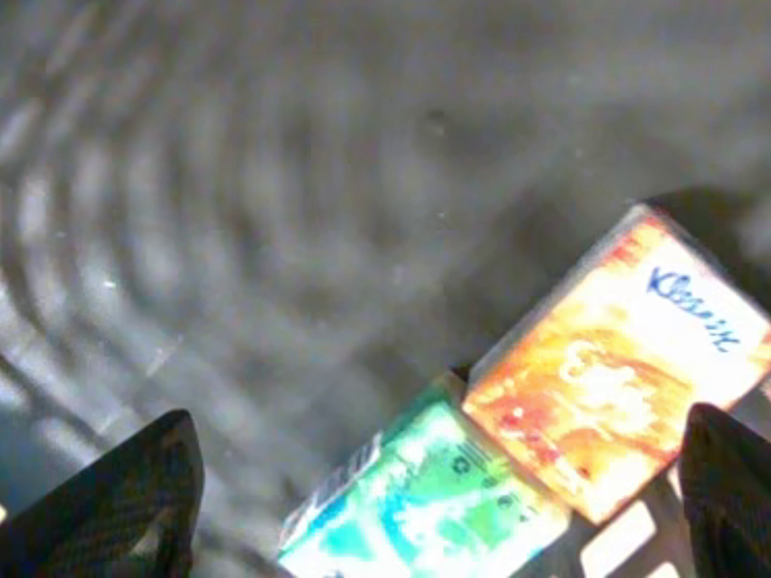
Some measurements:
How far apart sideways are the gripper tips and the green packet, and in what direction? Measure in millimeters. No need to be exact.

3 mm to the left

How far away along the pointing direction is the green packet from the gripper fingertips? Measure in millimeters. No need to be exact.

63 mm

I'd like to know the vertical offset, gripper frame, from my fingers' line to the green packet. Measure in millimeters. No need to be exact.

89 mm down

